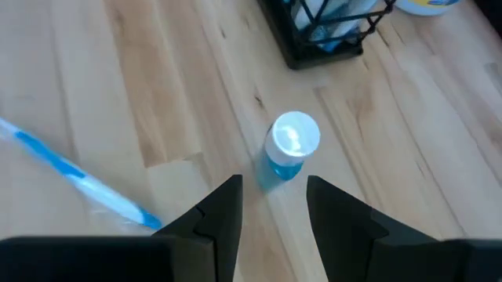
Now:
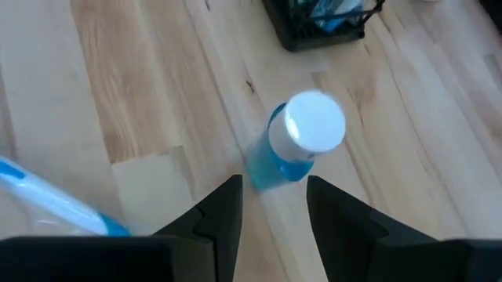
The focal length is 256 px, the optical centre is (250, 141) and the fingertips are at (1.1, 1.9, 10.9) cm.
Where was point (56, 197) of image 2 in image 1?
[107, 193]
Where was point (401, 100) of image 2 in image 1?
[398, 110]
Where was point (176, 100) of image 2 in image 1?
[196, 116]
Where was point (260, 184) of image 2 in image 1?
[265, 184]
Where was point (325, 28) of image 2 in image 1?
[324, 49]
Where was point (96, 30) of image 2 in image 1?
[135, 60]
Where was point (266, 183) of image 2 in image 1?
[269, 183]
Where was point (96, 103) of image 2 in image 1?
[135, 121]
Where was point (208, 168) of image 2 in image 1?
[223, 171]
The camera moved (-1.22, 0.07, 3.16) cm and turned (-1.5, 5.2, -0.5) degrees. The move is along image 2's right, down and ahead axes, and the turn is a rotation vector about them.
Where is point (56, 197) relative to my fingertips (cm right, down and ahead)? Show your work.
In image 1: (107, 193)
Lens distortion: small
Corrected for the turn = (107, 193) rotated by (1.5, -5.2, 0.5) degrees = (75, 187)
Parallax in x = 75 - 56 = 19 px
Pixels from centre = 75 - 250 = -175 px
Depth = (focal length * move right - pixels from centre * move ahead) / parallax = (256 * (-1.22) - (-175) * 3.16) / 19 = (-312.32 - (-553)) / 19 = 240.68 / 19 = 12.7 cm
Right of the camera: about -9.8 cm
Down from the camera: about 2.8 cm
From the fingertips = (right, down, depth) - fingertips = (-9.8, 2.8, 12.7) - (1.1, 1.9, 10.9) = (-10.9, 0.9, 1.8) cm
If I closed now, would that point be between the fingertips? no
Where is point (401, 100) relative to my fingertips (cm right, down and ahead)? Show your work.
In image 1: (398, 110)
Lens distortion: small
Corrected for the turn = (398, 110) rotated by (1.5, -5.2, 0.5) degrees = (369, 106)
Parallax in x = 369 - 401 = -32 px
Pixels from centre = 369 - 250 = 119 px
Depth = (focal length * move right - pixels from centre * move ahead) / parallax = (256 * (-1.22) - 119 * 3.16) / (-32) = (-312.32 - 376.04) / (-32) = -688.36 / (-32) = 21.5 cm
Right of the camera = (x - centre x) * depth / focal length = (401 - 250) * 21.5 / 256 = 12.7 cm
Down from the camera = (y - centre y) * depth / focal length = (100 - 141) * 21.5 / 256 = -3.4 cm
From the fingertips = (right, down, depth) - fingertips = (12.7, -3.4, 21.5) - (1.1, 1.9, 10.9) = (11.6, -5.3, 10.6) cm
If I closed now, would that point be between the fingertips? no
